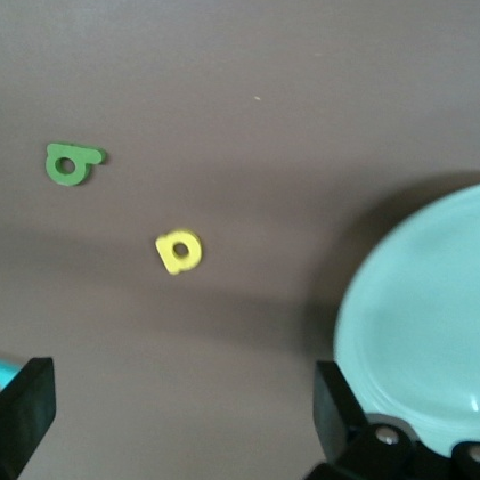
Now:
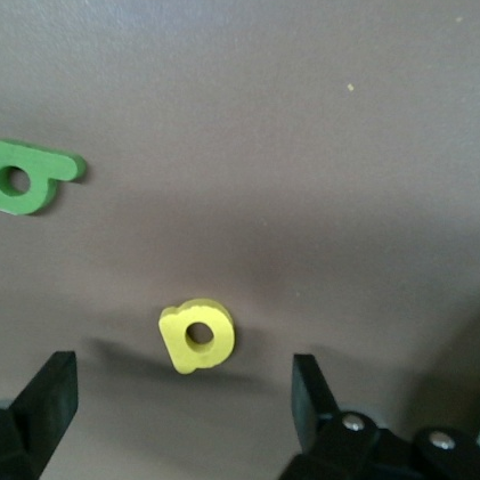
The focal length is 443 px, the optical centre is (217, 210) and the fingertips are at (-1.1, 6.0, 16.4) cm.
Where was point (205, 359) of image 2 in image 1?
[185, 265]
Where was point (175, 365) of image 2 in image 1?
[167, 269]
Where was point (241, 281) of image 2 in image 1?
[203, 216]
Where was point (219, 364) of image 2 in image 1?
[194, 267]
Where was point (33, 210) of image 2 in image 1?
[77, 182]
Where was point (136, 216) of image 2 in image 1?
[138, 182]
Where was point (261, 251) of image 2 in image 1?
[217, 197]
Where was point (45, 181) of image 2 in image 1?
[83, 165]
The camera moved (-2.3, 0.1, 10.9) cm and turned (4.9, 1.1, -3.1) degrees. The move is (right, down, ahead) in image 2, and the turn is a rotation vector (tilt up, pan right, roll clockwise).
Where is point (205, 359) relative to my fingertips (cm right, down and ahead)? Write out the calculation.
Match in image 1: (185, 265)
Lens distortion: small
Corrected for the turn = (185, 265) rotated by (-4.9, -1.1, 3.1) degrees = (172, 302)
Disparity in y = 302 - 359 = -57 px
Pixels from centre = 302 - 210 = 92 px
Depth = (focal length × move down - pixels from centre × move ahead) / disparity = (443 × 0.1 - 92 × 10.9) / (-57) = (44.3 - 1002.8) / (-57) = -958.5 / (-57) = 16.8 cm
Right of the camera = (x - centre x) × depth / focal length = (205 - 217) × 16.8 / 443 = -0.5 cm
Down from the camera = (y - centre y) × depth / focal length = (359 - 210) × 16.8 / 443 = 5.7 cm
From the fingertips = (right, down, depth) - fingertips = (-0.5, 5.7, 16.8) - (-1.1, 6.0, 16.4) = (0.6, -0.3, 0.4) cm
Between the fingers? yes
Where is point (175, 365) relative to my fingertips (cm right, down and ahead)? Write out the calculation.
Match in image 1: (167, 269)
Lens distortion: small
Corrected for the turn = (167, 269) rotated by (-4.9, -1.1, 3.1) degrees = (153, 305)
Disparity in y = 305 - 365 = -60 px
Pixels from centre = 305 - 210 = 95 px
Depth = (focal length × move down - pixels from centre × move ahead) / disparity = (443 × 0.1 - 95 × 10.9) / (-60) = (44.3 - 1035.5) / (-60) = -991.2 / (-60) = 16.5 cm
Right of the camera = (x - centre x) × depth / focal length = (175 - 217) × 16.5 / 443 = -1.6 cm
Down from the camera = (y - centre y) × depth / focal length = (365 - 210) × 16.5 / 443 = 5.8 cm
From the fingertips = (right, down, depth) - fingertips = (-1.6, 5.8, 16.5) - (-1.1, 6.0, 16.4) = (-0.5, -0.2, 0.1) cm
Between the fingers? yes
